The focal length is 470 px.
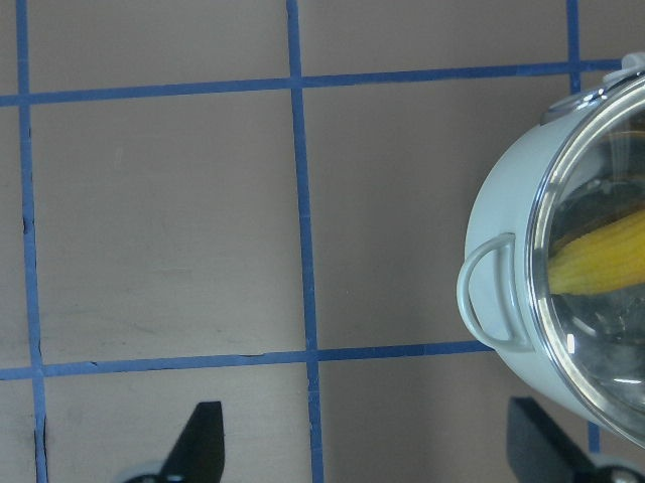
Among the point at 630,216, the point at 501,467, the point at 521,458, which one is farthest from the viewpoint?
the point at 501,467

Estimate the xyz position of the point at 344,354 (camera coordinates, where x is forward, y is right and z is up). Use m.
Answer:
(0.404, 0.015, -0.099)

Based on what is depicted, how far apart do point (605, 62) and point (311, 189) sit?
11.01 inches

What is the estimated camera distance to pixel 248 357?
1.327 feet

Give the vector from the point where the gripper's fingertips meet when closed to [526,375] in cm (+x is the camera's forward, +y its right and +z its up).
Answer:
(13.4, 11.4, -2.7)

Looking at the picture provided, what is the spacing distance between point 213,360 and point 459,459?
0.751ft

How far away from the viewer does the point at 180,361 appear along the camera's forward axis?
0.404 m

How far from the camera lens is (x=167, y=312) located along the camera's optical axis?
40.5cm

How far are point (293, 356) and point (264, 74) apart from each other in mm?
248

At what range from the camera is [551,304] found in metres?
0.269

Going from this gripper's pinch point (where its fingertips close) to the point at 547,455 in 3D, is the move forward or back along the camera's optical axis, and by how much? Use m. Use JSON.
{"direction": "back", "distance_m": 0.041}

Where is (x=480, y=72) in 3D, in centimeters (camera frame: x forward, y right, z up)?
(40.7, 13.4, 14.7)

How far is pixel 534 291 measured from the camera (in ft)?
0.880

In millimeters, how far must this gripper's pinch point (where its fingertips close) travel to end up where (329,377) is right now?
251

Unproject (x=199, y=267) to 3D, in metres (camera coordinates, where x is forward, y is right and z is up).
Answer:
(0.406, -0.111, -0.023)

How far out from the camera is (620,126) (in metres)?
0.288

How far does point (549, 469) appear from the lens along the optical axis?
0.118 m

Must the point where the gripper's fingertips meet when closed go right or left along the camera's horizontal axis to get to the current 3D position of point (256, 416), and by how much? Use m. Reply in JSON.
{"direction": "left", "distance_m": 0.073}

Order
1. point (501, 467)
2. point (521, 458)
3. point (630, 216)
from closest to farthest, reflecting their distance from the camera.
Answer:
point (521, 458) < point (630, 216) < point (501, 467)

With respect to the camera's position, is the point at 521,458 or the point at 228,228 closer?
the point at 521,458

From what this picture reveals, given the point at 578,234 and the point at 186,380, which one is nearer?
the point at 578,234

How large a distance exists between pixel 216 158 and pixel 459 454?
0.332 meters

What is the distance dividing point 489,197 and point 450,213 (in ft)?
0.277

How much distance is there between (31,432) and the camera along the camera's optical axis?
40.4cm

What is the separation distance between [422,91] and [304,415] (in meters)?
0.300

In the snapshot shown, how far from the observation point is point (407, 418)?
40.3 centimetres

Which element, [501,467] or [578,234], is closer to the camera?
[578,234]
